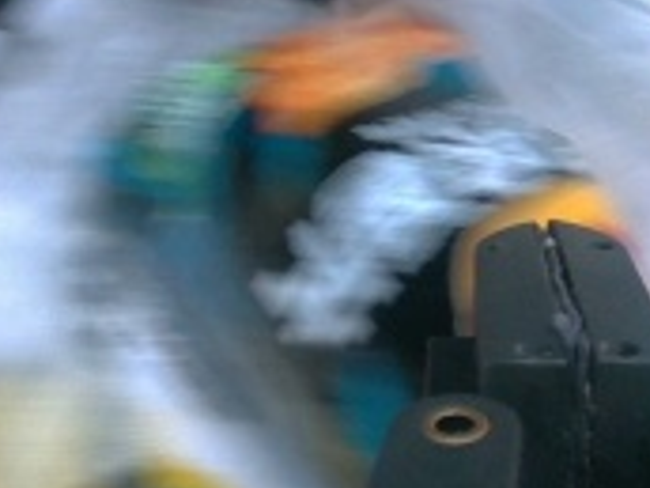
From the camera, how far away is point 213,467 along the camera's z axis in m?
0.23

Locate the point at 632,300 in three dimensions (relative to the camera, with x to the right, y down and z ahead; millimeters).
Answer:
(33, 6, 85)

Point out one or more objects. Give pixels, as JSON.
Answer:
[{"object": "packets", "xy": [338, 77]}]

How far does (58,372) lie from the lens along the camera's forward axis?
0.26m

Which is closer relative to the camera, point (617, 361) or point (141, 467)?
point (617, 361)

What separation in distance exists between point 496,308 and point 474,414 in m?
0.02

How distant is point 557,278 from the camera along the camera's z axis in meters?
0.09

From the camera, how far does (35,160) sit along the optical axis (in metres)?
0.31

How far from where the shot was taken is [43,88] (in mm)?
337

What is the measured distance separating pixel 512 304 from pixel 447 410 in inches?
0.82

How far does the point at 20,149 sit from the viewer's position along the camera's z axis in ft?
1.04

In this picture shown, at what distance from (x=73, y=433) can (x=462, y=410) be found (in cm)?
19.3

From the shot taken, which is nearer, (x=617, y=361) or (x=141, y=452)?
(x=617, y=361)

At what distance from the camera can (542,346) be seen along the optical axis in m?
0.08

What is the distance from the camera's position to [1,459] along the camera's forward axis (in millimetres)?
243

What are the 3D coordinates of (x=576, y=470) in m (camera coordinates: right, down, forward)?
(0.024, 0.022, 0.076)

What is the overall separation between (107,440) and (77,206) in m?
0.09
